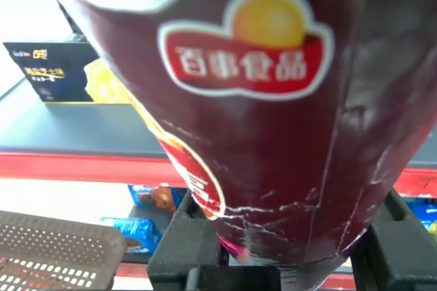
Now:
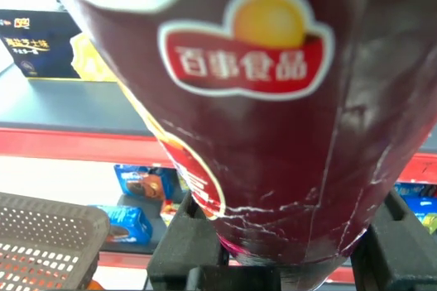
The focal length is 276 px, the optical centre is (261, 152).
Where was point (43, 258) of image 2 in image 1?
[64, 274]
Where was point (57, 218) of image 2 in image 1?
[76, 238]
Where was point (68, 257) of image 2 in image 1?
[86, 273]
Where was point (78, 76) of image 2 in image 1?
[91, 99]
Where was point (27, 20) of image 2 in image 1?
[45, 51]
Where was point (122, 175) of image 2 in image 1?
[134, 187]
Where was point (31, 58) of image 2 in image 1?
[48, 84]
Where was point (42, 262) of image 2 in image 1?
[63, 278]
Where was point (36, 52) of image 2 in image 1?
[52, 79]
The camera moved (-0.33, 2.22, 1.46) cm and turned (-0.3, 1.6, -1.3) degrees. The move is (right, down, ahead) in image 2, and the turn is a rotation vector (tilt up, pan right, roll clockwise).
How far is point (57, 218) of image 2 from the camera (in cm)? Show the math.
Match in image 1: (76, 238)
Lens distortion: small
With the camera's turn undone = (76, 238) rotated by (0.3, -1.6, 1.3) degrees = (63, 234)
Disparity in y = 234 - 218 = 16 px
Pixels from centre = 234 - 152 = 82 px
Depth = (focal length * move down - pixels from centre * move ahead) / disparity = (276 * 2.22 - 82 * 1.46) / 16 = (612.72 - 119.72) / 16 = 493 / 16 = 30.8 cm
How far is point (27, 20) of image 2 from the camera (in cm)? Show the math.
Match in image 1: (45, 51)
Lens distortion: small
With the camera's turn undone = (45, 51) rotated by (0.3, -1.6, 1.3) degrees = (34, 42)
Disparity in y = 42 - 20 = 22 px
Pixels from centre = 42 - 152 = -110 px
Depth = (focal length * move down - pixels from centre * move ahead) / disparity = (276 * 2.22 - (-110) * 1.46) / 22 = (612.72 - (-160.6)) / 22 = 773.32 / 22 = 35.2 cm
